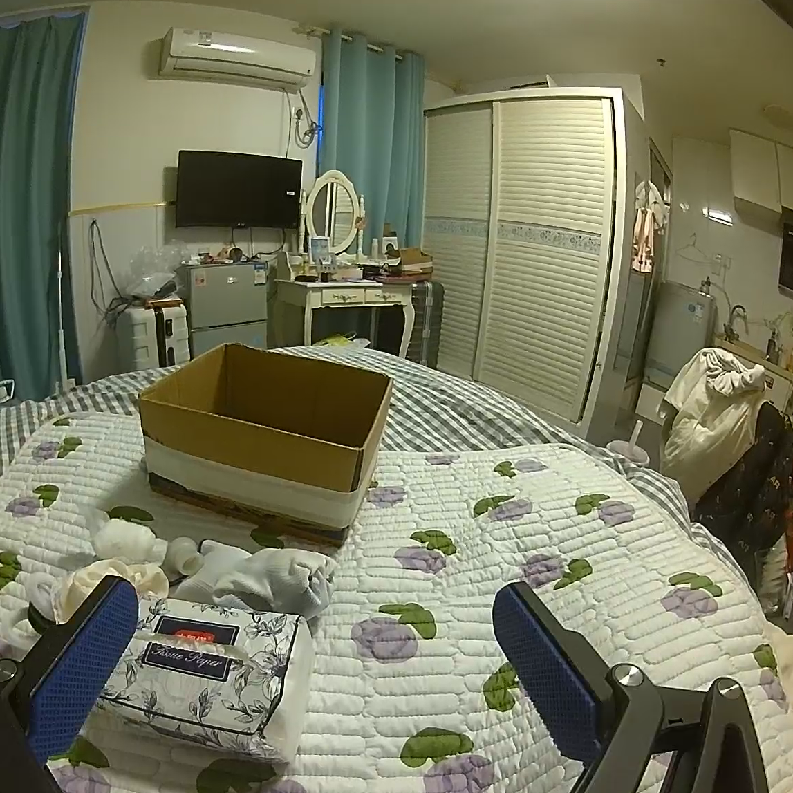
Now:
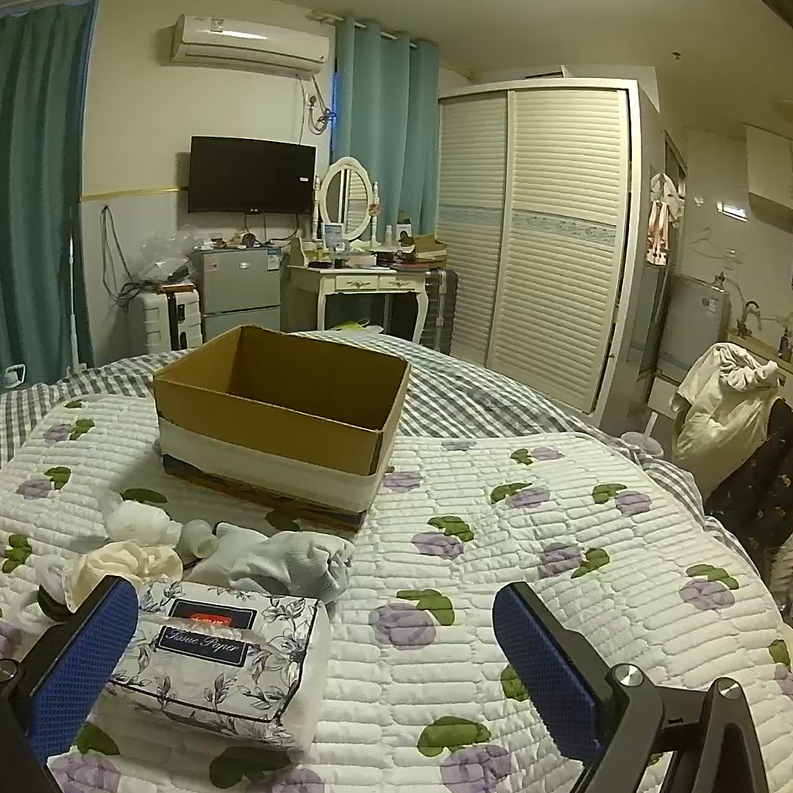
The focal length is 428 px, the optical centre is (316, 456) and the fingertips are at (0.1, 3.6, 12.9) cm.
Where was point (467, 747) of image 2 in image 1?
[450, 758]
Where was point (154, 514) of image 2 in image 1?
[140, 531]
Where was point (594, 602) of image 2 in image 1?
[576, 613]
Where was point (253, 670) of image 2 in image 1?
[236, 684]
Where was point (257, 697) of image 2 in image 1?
[240, 710]
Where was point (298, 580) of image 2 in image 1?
[280, 596]
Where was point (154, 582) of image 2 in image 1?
[140, 600]
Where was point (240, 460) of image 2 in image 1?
[225, 478]
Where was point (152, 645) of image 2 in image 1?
[138, 661]
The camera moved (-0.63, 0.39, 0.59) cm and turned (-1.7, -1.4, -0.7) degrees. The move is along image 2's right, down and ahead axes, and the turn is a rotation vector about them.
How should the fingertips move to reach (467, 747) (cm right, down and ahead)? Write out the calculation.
In image 1: (450, 758)
Lens distortion: too large to triangulate
Depth ≈ 20.3 cm
Right of the camera ≈ 9.1 cm
Down from the camera ≈ 17.6 cm
From the fingertips = (right, down, depth) − fingertips = (9.1, 17.6, 20.3) − (0.1, 3.6, 12.9) = (9.0, 14.0, 7.4) cm
If I closed now, would that point be between the fingertips? no
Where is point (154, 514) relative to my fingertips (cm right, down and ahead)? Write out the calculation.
In image 1: (140, 531)
Lens distortion: small
Without the rotation = (140, 531) rotated by (1.7, 1.4, 0.7) degrees = (152, 515)
Parallax in x = 152 − 154 = -2 px, too small to triangulate
Depth ≈ 31.7 cm
Right of the camera ≈ -12.8 cm
Down from the camera ≈ 4.5 cm
From the fingertips = (right, down, depth) − fingertips = (-12.8, 4.5, 31.7) − (0.1, 3.6, 12.9) = (-12.9, 0.9, 18.8) cm
If I closed now, would that point be between the fingertips? no
